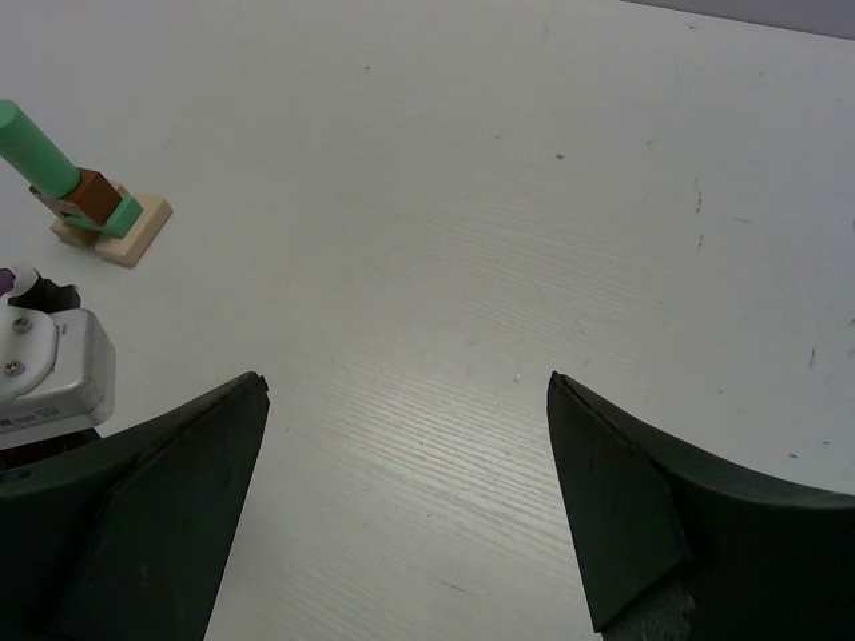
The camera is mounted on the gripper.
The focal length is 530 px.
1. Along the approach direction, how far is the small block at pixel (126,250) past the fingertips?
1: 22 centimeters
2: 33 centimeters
1
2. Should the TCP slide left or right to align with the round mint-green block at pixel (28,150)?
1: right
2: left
2
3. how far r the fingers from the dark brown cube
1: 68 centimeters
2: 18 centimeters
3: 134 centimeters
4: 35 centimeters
4
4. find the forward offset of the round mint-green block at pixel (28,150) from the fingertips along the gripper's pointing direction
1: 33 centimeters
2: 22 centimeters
2
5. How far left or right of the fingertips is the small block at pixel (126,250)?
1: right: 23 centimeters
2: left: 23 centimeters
2
